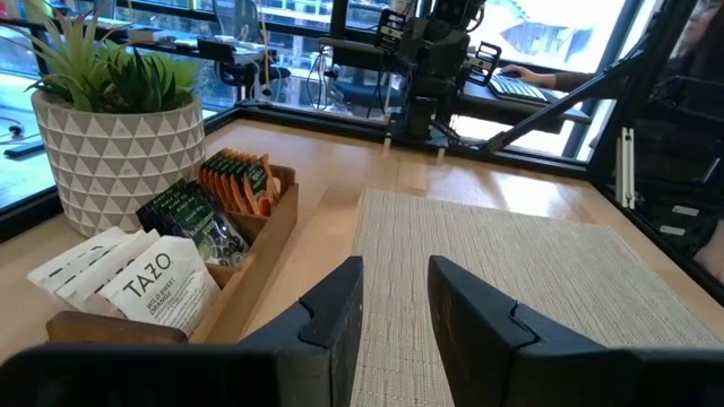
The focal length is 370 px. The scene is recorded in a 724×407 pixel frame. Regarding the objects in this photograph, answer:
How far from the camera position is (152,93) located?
30.5cm

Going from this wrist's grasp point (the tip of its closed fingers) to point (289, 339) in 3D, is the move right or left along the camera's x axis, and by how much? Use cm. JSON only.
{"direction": "left", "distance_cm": 2.2}

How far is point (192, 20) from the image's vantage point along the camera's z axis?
3.19 meters

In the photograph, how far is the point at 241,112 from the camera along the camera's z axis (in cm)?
75.7

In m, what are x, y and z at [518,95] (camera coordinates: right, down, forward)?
(0.450, -0.331, 1.070)

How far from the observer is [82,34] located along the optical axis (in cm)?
28.2

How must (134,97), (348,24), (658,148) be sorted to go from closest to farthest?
(134,97), (658,148), (348,24)

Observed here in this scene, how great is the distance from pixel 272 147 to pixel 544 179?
0.52 metres

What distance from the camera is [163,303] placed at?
0.21 meters

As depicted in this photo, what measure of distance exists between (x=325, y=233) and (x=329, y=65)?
90.2cm

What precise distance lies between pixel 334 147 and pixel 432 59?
0.25 meters

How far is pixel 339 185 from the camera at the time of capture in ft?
1.74

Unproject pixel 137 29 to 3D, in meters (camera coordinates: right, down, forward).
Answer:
(-1.216, -0.952, 1.933)

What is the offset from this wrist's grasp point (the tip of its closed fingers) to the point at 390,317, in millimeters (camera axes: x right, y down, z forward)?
(12, 74, 203)

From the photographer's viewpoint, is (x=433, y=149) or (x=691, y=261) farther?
(x=433, y=149)

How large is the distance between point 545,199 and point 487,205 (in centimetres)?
13.1

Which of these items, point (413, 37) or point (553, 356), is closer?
point (553, 356)

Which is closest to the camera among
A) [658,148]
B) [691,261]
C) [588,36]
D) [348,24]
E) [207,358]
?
[207,358]

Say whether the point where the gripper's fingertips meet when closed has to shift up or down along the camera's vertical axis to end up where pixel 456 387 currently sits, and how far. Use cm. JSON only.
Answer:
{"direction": "down", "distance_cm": 2.4}

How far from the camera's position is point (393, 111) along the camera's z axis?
2.637 ft

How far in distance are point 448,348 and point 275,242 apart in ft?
0.88

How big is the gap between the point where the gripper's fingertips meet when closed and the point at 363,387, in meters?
0.17

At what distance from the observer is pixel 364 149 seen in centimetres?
69.6

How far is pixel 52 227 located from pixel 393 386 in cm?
34.6

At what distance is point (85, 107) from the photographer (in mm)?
291

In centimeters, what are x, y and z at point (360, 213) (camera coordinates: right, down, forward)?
(-0.6, 0.6, 46.7)

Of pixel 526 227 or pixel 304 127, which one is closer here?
pixel 526 227
